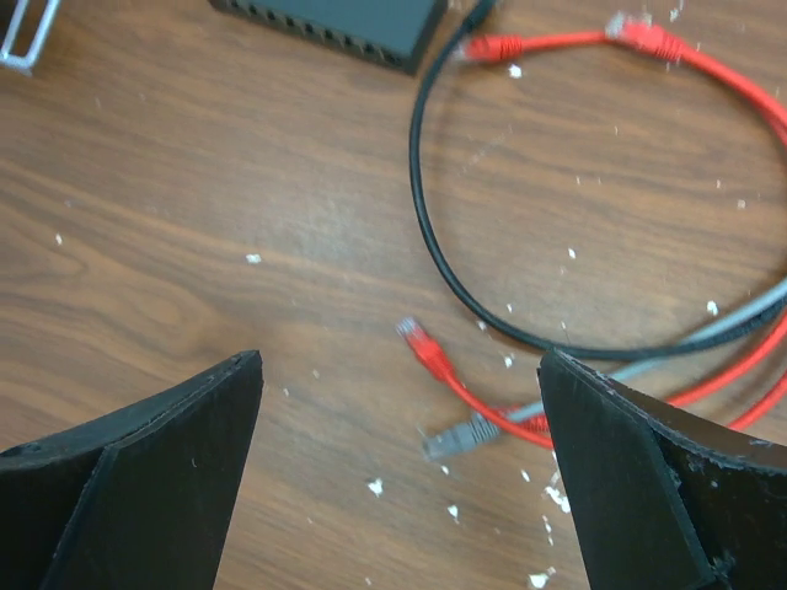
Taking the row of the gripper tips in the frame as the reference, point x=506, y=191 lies above it.
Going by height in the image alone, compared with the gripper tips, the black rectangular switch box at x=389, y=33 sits higher.
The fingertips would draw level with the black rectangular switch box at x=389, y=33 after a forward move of 9 in.
